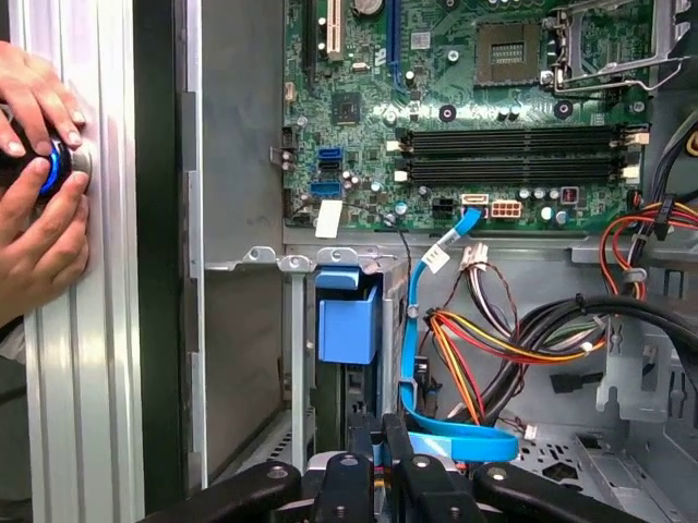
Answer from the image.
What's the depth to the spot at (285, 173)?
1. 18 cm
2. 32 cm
2. 32 cm
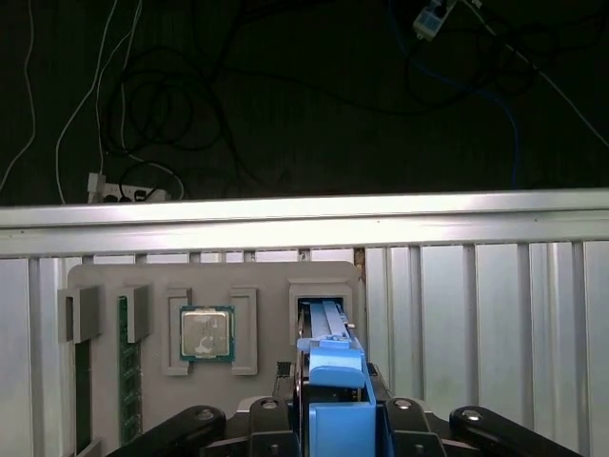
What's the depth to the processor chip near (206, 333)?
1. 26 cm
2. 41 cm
1. 26 cm
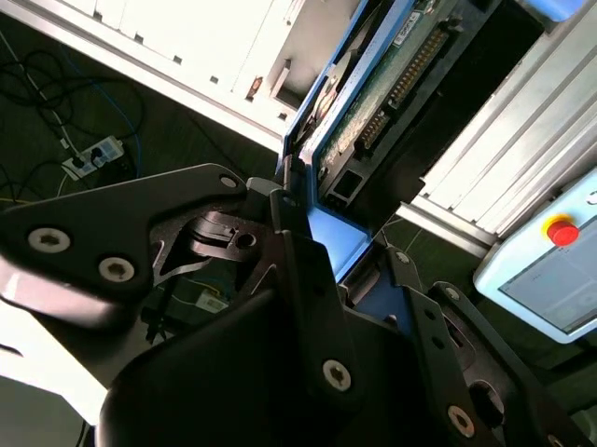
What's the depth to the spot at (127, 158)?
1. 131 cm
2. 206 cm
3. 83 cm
1. 131 cm
